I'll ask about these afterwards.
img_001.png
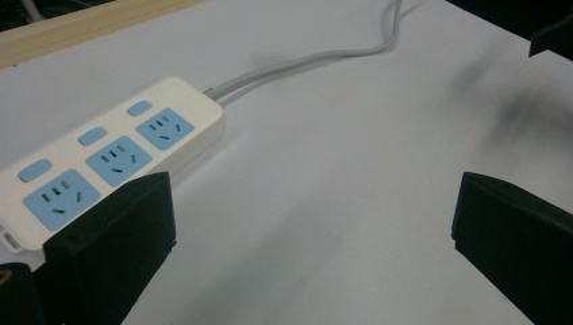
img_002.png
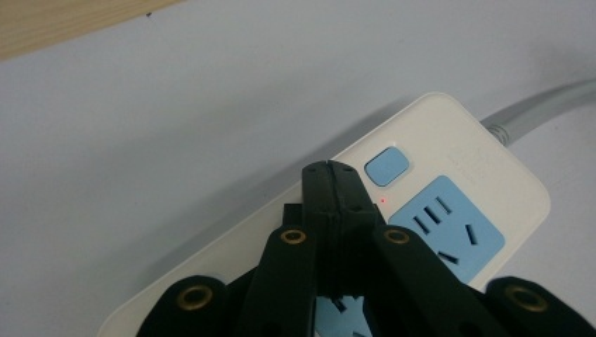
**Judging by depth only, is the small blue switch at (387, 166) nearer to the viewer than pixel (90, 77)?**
Yes.

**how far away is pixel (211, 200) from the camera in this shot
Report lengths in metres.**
0.14 m.

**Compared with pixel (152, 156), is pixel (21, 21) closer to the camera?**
No.

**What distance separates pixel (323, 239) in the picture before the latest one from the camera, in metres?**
0.23 m.

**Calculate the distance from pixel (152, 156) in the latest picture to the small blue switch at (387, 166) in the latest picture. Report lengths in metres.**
0.11 m.

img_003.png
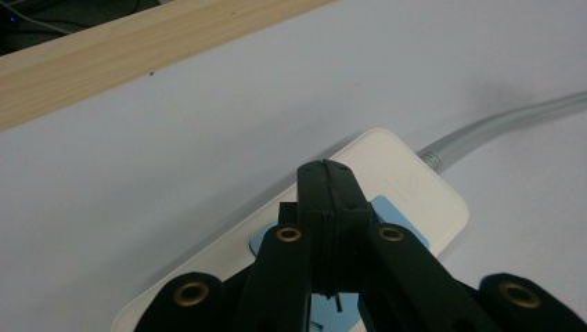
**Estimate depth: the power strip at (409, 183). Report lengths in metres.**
0.16 m.

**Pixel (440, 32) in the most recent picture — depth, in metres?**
0.26 m.

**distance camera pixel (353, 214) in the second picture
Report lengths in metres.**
0.08 m.

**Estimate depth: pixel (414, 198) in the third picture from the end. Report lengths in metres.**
0.27 m.

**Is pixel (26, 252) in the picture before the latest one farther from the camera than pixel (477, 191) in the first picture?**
Yes.

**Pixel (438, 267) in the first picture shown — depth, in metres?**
0.23 m.

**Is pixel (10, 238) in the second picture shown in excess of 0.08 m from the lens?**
Yes.

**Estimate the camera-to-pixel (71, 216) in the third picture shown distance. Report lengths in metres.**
0.17 m.

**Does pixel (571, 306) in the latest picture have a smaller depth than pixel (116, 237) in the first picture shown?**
No.

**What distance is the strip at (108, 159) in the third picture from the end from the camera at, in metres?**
0.21 m.

